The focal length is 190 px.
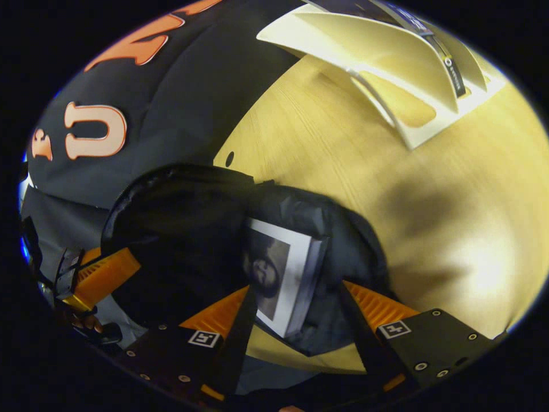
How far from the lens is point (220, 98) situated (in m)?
0.432

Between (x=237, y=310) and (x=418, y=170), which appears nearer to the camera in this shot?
(x=237, y=310)

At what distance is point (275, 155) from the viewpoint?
34.6cm

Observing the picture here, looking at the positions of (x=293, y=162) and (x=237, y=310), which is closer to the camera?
(x=237, y=310)

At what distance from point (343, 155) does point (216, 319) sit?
0.795ft

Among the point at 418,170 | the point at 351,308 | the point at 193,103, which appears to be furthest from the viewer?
the point at 193,103

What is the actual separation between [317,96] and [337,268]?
32.3 cm

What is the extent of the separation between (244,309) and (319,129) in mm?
285

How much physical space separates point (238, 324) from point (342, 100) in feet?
1.089

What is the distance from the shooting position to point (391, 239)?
15.8cm

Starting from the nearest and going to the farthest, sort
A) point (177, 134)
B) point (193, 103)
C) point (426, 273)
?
point (426, 273)
point (193, 103)
point (177, 134)

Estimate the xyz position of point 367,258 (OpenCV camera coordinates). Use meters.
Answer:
(0.092, 0.059, 0.158)

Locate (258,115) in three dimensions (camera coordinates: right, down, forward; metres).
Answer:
(-0.047, -0.282, 0.449)

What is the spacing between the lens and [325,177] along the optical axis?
0.798 feet

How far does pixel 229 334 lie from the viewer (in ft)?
0.241

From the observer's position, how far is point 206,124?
1.672 feet

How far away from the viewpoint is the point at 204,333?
68mm

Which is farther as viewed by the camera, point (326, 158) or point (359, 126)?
point (326, 158)

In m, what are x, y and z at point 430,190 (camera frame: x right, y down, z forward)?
(0.153, -0.019, 0.132)

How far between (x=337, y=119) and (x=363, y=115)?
0.145ft

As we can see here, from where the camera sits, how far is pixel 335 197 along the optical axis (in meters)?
0.222

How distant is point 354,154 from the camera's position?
0.210 meters

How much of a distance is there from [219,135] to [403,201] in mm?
602
